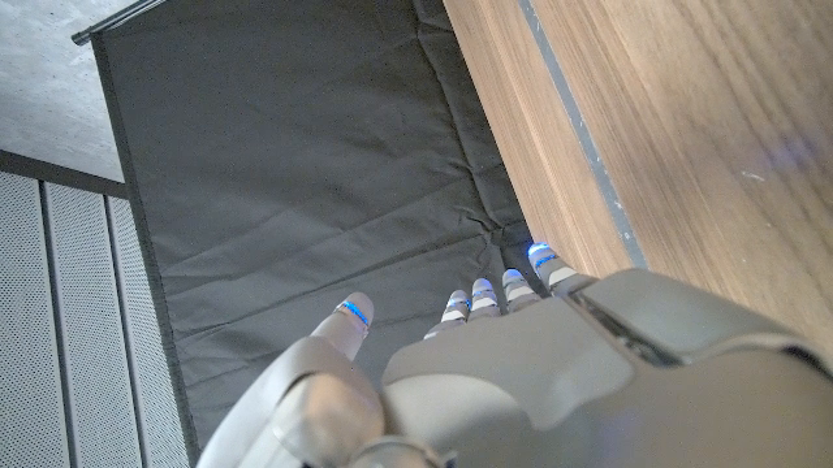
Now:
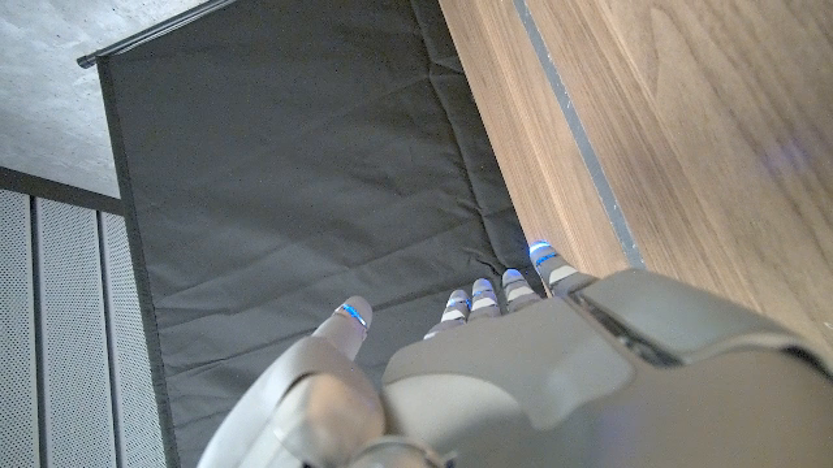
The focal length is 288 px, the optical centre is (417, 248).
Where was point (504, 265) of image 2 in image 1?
[495, 223]
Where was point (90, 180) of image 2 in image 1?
[94, 164]
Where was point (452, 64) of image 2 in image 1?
[439, 22]
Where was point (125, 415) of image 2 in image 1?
[142, 388]
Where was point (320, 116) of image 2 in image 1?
[312, 81]
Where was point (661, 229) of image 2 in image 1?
[619, 132]
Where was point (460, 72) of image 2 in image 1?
[447, 30]
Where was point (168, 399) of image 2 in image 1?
[178, 362]
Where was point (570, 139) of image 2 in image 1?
[543, 67]
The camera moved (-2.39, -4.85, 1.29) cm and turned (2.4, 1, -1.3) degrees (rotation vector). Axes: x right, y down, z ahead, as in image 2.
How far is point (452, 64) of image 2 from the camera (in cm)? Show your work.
In image 1: (439, 22)
Lens distortion: small, but non-square pixels can throw off triangulation
Estimated depth ≈ 58.4 cm
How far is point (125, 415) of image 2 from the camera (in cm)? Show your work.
In image 1: (142, 388)
Lens distortion: small, but non-square pixels can throw off triangulation
Estimated depth ≈ 114.6 cm
